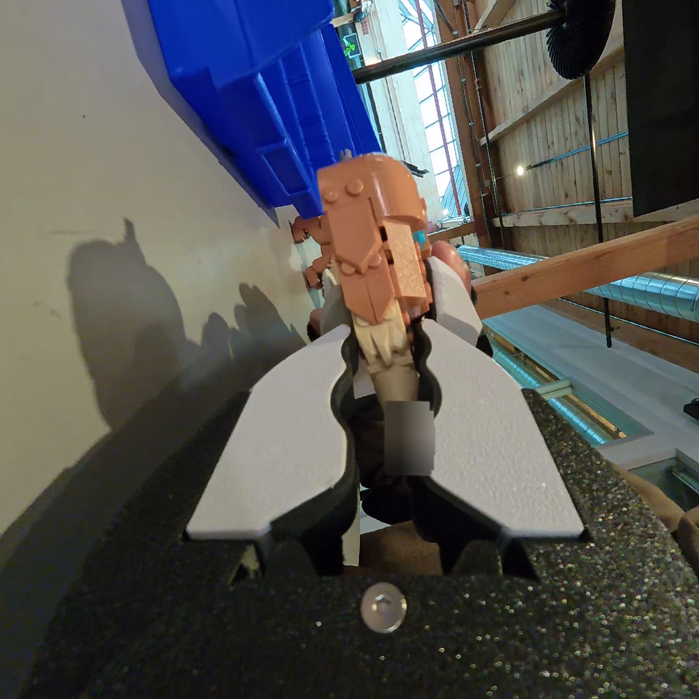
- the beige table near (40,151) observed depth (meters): 0.12
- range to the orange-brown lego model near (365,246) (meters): 0.12
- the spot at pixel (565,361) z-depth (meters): 3.44
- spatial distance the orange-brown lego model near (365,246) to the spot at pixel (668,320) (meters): 4.04
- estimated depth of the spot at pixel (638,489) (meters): 0.31
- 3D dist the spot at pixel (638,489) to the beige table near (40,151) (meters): 0.44
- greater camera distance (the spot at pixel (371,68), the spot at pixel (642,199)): spot at pixel (642,199)
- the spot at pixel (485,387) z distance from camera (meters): 0.09
